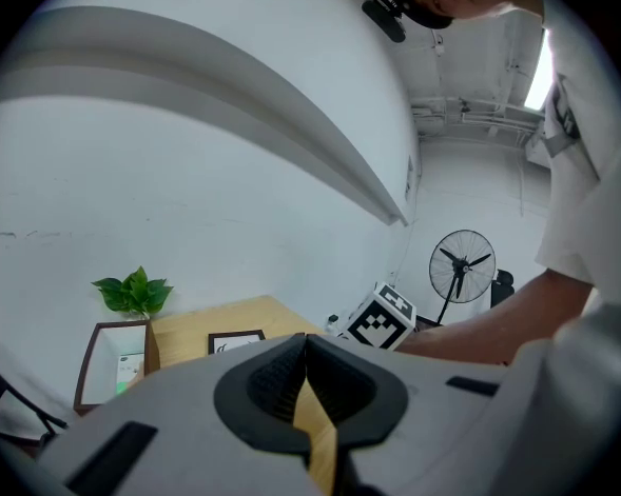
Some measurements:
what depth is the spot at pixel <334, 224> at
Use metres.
0.987 m or so.
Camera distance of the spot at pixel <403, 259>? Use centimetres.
239.8 cm, roughly.
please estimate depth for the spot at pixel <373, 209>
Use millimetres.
That's 1446 mm.
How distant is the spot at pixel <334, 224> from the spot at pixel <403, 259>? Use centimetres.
Roughly 199.1 cm.
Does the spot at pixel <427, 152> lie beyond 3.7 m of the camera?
No
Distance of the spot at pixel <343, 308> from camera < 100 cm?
No
